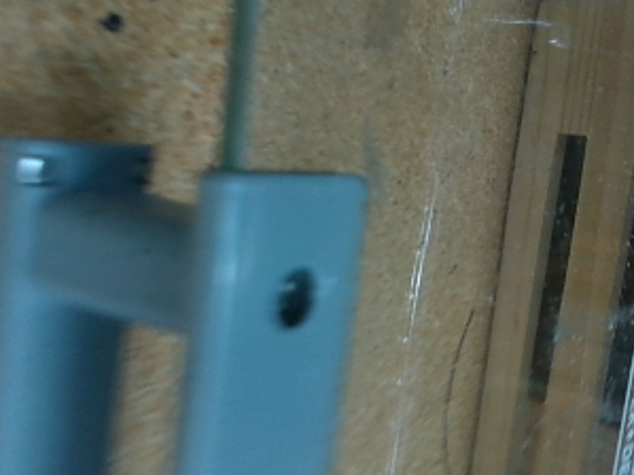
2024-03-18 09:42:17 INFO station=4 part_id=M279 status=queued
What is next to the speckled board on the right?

A strip of paler wood with dark slots is next to the board.

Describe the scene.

A blurry close-up shows blue-grey parts on the left in front of a tan, speckled board. Paler wood with dark slots runs along the right side, and there are shiny scratch-like streaks between them.

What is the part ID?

The part ID is M279.

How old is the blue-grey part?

The photo can't show how old the blue-grey part is.

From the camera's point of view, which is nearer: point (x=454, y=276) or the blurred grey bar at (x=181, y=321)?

The blurred grey bar at (x=181, y=321)

